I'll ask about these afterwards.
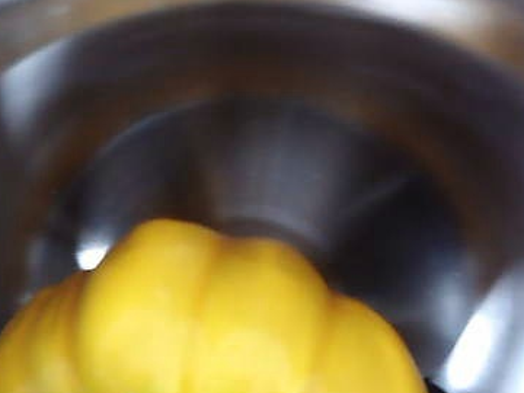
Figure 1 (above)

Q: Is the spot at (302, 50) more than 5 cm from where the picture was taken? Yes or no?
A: Yes
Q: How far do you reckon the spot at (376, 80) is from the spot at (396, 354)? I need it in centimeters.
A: 5.5 cm
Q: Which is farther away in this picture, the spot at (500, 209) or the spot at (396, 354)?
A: The spot at (500, 209)
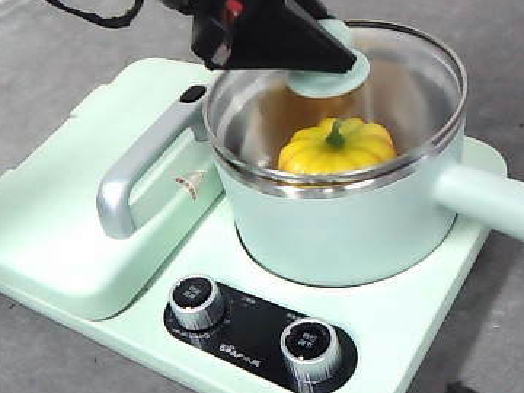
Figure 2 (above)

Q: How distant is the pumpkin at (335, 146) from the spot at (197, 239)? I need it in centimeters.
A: 12.1 cm
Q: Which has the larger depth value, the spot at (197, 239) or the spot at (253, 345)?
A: The spot at (197, 239)
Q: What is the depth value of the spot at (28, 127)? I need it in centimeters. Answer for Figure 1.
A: 12.3 cm
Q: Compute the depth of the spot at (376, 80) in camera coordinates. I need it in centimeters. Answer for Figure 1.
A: 12.6 cm
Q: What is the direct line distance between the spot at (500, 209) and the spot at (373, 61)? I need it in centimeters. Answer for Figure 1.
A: 4.0 cm
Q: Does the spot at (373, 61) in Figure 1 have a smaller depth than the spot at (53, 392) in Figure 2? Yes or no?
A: Yes
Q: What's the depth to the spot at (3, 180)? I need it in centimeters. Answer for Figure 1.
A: 12.9 cm
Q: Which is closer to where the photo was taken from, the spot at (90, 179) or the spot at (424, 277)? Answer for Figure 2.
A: The spot at (424, 277)
